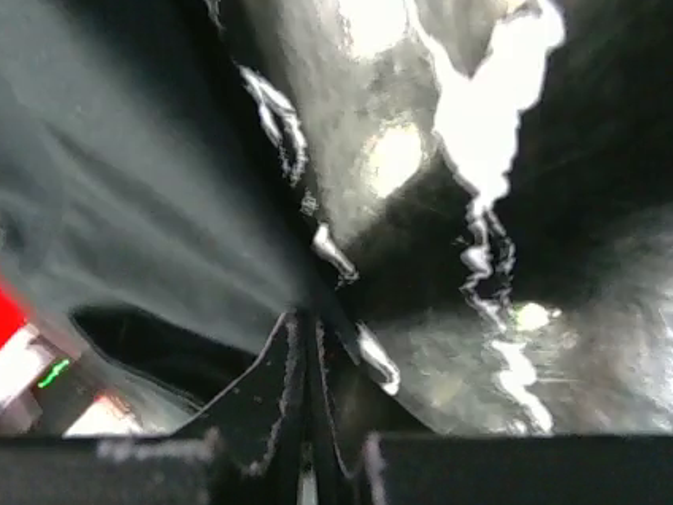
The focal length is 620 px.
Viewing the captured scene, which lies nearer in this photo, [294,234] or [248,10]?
[248,10]

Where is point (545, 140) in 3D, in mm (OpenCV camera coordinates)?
(24, -13, 72)

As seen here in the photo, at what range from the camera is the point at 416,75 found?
7.6 cm

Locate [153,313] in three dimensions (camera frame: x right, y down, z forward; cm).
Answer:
(-5.1, 1.7, 17.1)

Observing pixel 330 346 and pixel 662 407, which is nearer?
pixel 662 407

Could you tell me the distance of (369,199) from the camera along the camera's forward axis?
0.102m

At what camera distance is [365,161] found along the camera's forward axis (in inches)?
3.74

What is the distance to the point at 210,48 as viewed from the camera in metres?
0.098

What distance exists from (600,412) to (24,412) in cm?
60.8

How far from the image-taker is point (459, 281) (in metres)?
0.104

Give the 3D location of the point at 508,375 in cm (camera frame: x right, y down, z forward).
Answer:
(3.2, 2.3, 11.6)

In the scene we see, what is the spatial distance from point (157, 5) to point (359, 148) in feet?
0.127

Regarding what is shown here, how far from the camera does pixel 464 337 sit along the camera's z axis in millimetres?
116

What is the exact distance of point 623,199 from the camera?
0.072 meters

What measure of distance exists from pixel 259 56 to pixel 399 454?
2.85 inches

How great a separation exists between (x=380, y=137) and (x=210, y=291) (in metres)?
0.078

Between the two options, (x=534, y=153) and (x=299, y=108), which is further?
(x=299, y=108)

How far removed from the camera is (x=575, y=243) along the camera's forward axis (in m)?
0.081

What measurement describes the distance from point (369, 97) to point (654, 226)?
3.9 centimetres

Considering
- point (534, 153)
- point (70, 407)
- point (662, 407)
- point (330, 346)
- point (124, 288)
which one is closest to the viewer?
point (534, 153)

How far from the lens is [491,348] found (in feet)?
0.371

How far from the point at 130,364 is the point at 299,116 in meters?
0.129

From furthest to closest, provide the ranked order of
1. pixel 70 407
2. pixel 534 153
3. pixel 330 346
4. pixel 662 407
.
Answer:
1. pixel 70 407
2. pixel 330 346
3. pixel 662 407
4. pixel 534 153
